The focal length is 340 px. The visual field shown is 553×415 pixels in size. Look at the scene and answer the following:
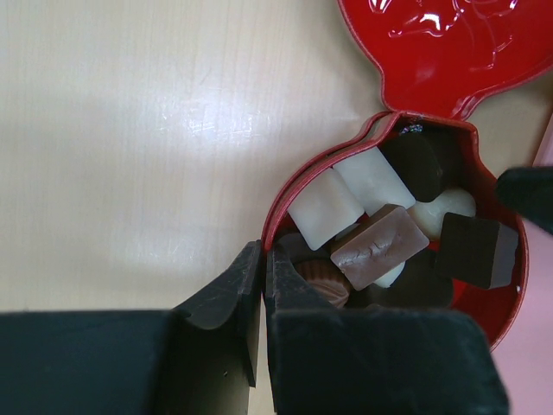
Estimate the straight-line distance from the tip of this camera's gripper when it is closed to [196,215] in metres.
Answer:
0.041

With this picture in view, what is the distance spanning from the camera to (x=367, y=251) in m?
0.130

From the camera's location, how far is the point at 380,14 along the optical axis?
131 mm

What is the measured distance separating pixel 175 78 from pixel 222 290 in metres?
0.108

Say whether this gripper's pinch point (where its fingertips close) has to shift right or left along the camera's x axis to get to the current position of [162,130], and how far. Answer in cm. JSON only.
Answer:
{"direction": "left", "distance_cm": 4.9}

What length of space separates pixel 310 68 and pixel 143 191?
9.8cm

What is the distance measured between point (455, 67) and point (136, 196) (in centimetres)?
15.3

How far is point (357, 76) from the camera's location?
0.155m

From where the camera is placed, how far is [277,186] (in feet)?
0.536

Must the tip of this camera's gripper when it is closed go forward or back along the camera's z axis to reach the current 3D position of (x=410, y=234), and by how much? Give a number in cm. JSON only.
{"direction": "back", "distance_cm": 2.0}

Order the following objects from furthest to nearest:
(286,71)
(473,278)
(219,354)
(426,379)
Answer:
1. (286,71)
2. (473,278)
3. (219,354)
4. (426,379)

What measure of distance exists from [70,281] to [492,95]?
0.709 ft

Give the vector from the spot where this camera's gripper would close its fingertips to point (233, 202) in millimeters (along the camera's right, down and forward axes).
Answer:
(-16, -21, 15)

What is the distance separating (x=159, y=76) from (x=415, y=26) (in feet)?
0.365

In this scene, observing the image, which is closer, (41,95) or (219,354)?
(219,354)

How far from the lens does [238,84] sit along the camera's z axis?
0.155 meters

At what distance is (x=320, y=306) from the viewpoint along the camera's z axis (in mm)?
81

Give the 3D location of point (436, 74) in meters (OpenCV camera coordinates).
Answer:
(0.065, -0.056, 0.137)

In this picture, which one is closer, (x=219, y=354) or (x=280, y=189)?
(x=219, y=354)

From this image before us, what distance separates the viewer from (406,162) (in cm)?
13.8

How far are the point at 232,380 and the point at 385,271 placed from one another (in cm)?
8.3

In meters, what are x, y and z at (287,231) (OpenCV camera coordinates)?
(0.004, 0.008, 0.146)

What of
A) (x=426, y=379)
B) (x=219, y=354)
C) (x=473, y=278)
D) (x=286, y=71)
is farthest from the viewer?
(x=286, y=71)

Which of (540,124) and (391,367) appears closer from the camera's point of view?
(391,367)

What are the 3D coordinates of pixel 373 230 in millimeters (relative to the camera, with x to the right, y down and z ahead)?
(36, 7, 129)

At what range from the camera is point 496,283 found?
0.419ft

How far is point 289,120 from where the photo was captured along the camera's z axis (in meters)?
0.158
